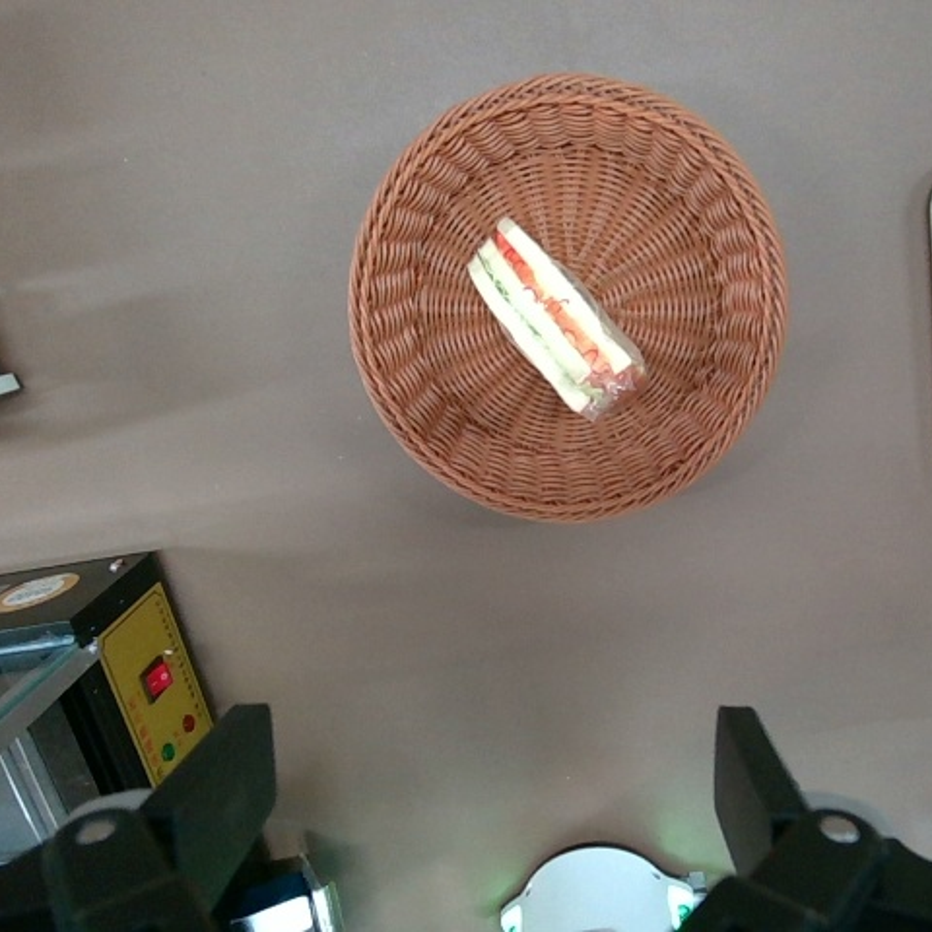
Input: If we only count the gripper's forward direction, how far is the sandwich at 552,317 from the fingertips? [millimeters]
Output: 321 millimeters or so.
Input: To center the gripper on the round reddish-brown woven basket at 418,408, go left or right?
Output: Should be left.
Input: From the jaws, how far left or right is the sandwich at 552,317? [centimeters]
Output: Should be 1.1 centimeters to the right.
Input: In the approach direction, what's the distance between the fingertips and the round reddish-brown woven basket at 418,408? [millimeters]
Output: That'd be 394 millimeters.
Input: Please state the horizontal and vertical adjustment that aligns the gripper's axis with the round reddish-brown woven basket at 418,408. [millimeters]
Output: Shift 86 millimeters to the left and 37 millimeters up.
